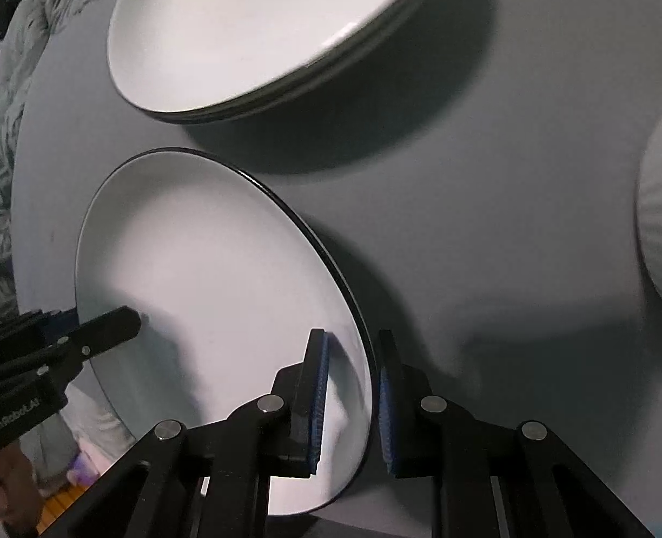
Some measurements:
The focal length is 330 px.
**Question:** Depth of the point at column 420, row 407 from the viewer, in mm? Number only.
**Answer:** 74

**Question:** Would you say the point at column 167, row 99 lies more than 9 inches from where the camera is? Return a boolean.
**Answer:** False

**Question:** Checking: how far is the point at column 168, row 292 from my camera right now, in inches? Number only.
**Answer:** 5.8

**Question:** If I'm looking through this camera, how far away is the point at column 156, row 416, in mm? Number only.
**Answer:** 153

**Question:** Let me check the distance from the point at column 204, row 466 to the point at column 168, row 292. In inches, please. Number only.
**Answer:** 4.0

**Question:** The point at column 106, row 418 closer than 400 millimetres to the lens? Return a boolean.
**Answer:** True

